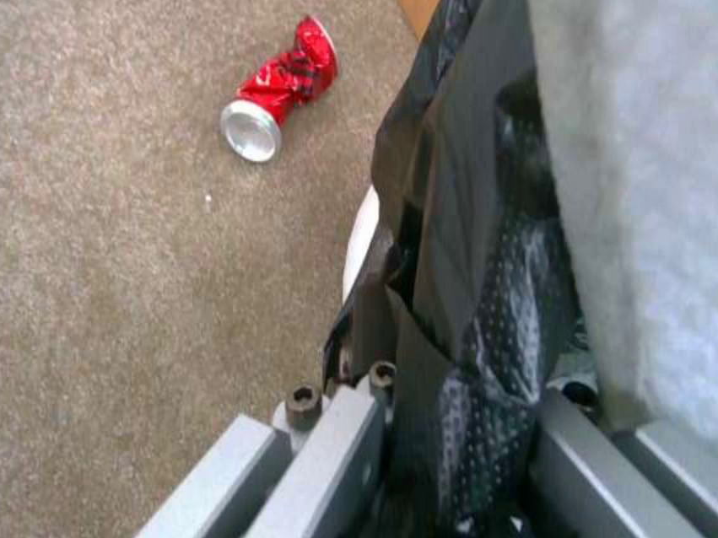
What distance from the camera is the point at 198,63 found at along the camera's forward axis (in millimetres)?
405

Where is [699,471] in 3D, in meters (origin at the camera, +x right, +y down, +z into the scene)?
(0.059, 0.026, 0.068)

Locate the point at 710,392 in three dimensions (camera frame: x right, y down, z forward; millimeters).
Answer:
(65, 17, 73)

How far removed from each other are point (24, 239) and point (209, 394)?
169 mm

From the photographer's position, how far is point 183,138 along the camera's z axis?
1.258 feet

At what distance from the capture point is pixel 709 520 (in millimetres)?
64

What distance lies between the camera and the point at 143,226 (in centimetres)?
35.5

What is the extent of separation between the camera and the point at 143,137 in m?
0.373

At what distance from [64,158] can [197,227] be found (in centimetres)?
11.3

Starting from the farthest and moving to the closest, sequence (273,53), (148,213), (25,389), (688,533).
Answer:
(273,53) → (148,213) → (25,389) → (688,533)

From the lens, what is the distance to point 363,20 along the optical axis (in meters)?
0.476

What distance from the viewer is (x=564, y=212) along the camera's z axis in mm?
68

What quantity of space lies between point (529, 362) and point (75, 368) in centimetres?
35.1

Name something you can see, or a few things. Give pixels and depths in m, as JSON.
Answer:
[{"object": "crushed red can", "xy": [280, 86], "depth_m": 0.381}]

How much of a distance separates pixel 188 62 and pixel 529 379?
419 mm

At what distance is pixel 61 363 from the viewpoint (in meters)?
0.316

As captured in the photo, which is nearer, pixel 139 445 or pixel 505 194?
pixel 505 194

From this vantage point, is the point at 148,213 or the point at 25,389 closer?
the point at 25,389
